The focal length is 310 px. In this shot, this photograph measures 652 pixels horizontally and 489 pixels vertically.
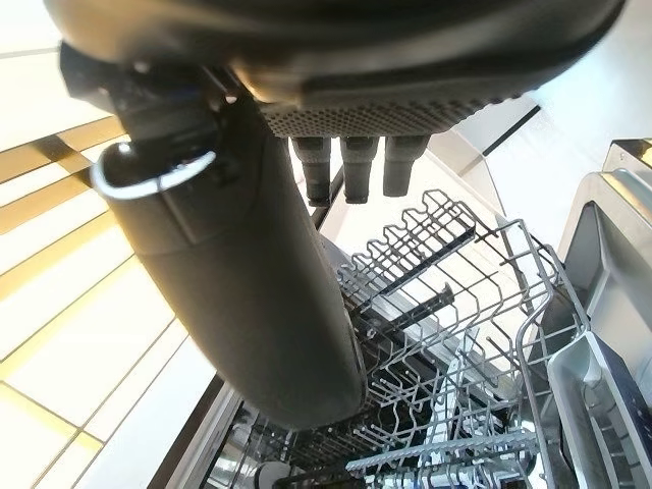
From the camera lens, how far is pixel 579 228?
0.38 metres

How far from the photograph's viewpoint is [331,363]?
0.08 meters

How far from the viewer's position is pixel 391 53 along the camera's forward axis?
0.147ft

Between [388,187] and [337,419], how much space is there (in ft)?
0.35

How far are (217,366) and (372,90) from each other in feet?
0.22

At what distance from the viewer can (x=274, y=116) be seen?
0.07 m

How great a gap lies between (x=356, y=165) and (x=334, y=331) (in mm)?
100

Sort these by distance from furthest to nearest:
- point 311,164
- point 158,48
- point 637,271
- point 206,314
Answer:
point 637,271 > point 311,164 > point 206,314 > point 158,48

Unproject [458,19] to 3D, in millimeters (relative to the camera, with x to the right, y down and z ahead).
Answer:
(18, -32, 42)

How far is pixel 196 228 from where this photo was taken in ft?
0.17

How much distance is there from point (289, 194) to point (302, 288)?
20 millimetres

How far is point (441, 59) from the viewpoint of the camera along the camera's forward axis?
46 mm

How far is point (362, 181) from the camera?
0.532 feet

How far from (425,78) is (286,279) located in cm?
4.3

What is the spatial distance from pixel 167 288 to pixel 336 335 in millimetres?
41

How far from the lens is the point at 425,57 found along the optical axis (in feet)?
0.15

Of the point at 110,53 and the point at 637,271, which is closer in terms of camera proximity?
the point at 110,53

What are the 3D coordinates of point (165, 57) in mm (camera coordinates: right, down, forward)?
(-22, -28, 43)

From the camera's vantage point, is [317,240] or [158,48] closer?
[158,48]

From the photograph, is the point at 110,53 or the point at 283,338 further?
the point at 283,338

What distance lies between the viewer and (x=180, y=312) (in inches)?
2.53

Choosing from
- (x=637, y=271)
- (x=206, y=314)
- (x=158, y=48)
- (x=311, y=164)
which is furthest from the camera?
(x=637, y=271)

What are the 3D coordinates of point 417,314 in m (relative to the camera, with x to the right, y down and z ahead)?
(0.155, 0.102, 0.523)
